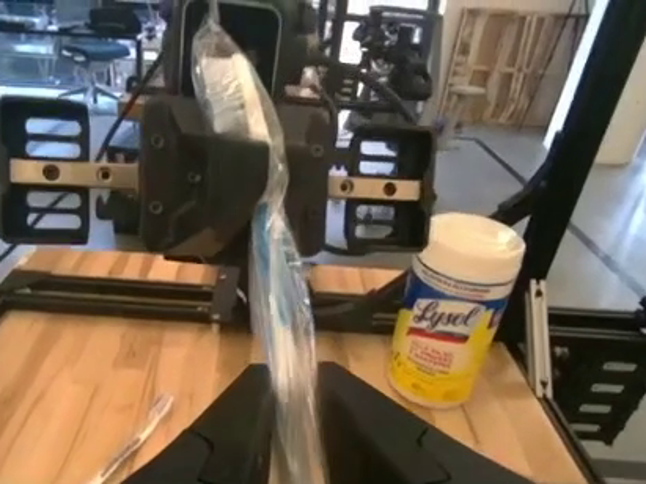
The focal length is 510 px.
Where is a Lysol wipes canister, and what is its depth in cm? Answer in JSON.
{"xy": [464, 269], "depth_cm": 51.4}
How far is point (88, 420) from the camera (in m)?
0.57
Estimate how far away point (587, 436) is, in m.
0.80
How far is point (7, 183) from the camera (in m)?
0.19
